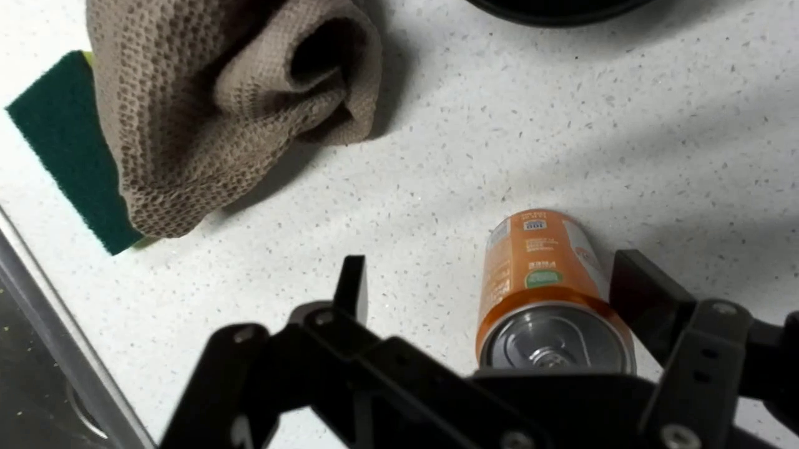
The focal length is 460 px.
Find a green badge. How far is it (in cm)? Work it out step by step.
Location: (539, 278)
Edge pixels: (525, 281), (560, 274)
Size in the image = sqrt((560 - 525)^2 + (281 - 274)^2) = 36 px
Physical size: about 1.4 cm
Distance = focal length * physical size / size in the image = 460 * 1.4 / 36 = 17.9 cm
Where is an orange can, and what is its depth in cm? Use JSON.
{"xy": [550, 325], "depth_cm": 16.4}
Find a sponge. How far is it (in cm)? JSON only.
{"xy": [53, 110], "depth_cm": 27.3}
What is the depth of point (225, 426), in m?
0.079
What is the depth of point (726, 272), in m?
0.241
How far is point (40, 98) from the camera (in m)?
0.273
